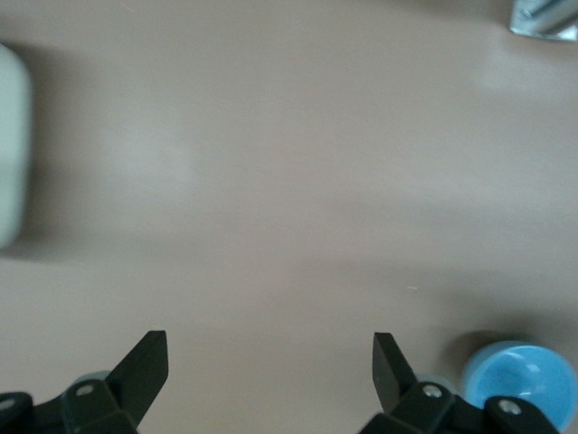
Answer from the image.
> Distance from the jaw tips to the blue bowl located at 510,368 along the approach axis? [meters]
0.270 m
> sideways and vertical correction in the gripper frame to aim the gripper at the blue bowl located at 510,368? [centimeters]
29.2 cm right, 15.2 cm down
